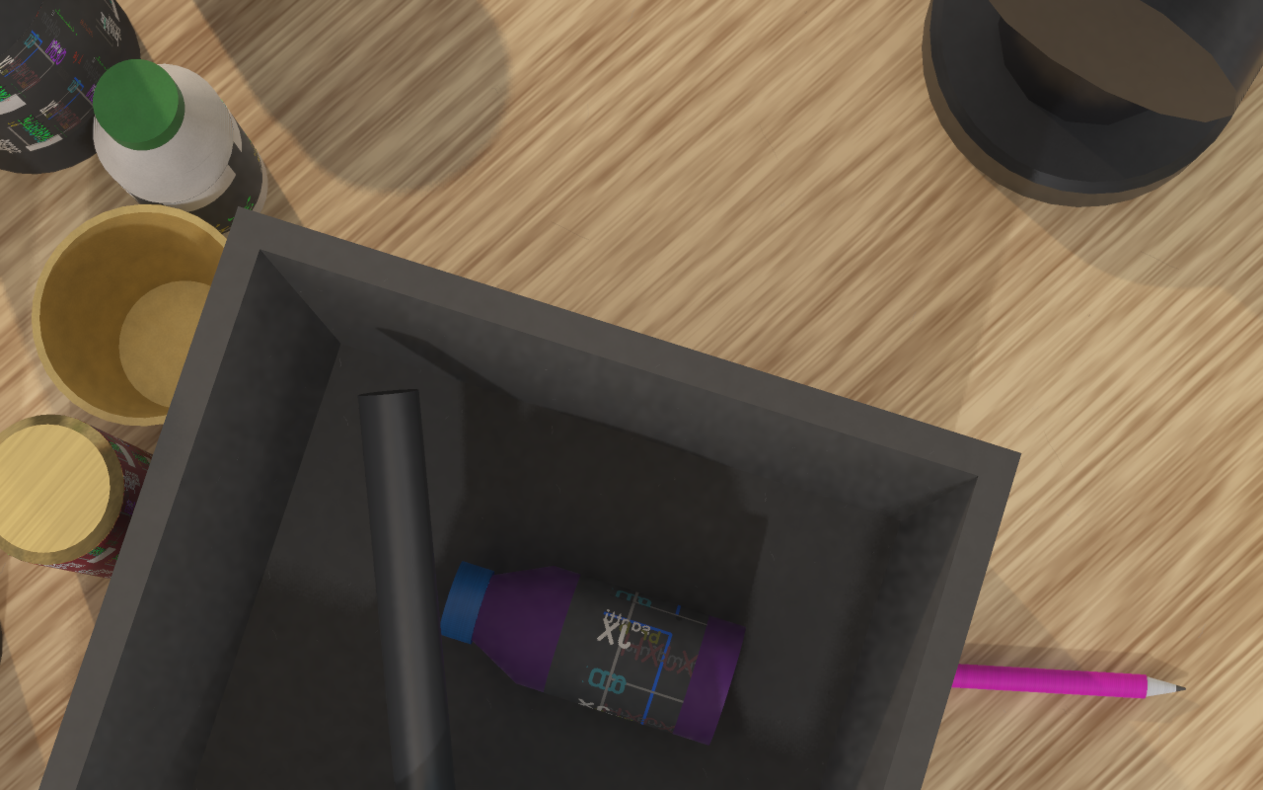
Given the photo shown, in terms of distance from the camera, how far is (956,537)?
30.02 inches

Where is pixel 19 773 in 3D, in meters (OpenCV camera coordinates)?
(-0.245, 0.151, 0.963)

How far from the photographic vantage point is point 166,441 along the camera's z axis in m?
0.758

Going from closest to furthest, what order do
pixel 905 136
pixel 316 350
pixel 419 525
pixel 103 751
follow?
pixel 103 751 → pixel 419 525 → pixel 316 350 → pixel 905 136

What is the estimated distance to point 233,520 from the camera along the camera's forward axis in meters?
0.867

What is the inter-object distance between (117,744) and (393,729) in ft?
0.371

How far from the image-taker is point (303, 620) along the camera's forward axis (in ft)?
3.174

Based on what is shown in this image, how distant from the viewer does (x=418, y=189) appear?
991 mm

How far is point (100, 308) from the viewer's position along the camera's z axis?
95.4 centimetres

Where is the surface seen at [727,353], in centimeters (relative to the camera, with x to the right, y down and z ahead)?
(3.9, -1.7, 98.3)

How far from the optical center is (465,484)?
3.195 feet

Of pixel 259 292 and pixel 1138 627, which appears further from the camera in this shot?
pixel 1138 627

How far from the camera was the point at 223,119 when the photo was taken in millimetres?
889

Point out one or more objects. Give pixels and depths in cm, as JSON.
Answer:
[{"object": "cup", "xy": [124, 309], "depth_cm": 97.6}]

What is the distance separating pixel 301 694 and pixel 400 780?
0.112m

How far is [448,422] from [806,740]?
0.631 feet

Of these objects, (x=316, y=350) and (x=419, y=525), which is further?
(x=316, y=350)

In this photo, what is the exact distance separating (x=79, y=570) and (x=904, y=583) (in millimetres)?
303
